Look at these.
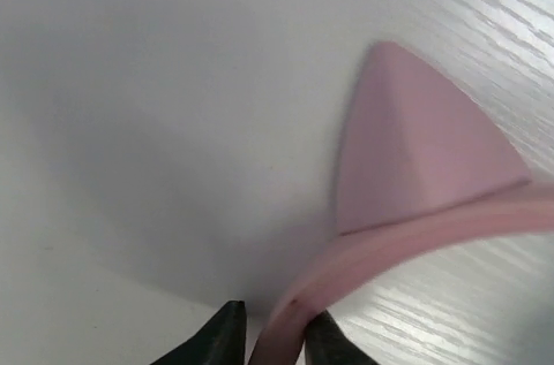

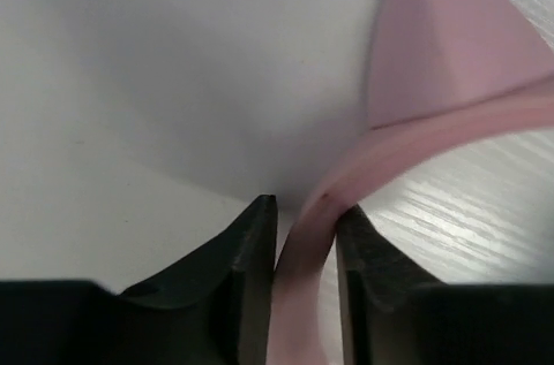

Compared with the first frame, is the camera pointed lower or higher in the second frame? lower
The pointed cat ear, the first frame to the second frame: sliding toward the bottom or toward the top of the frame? toward the top
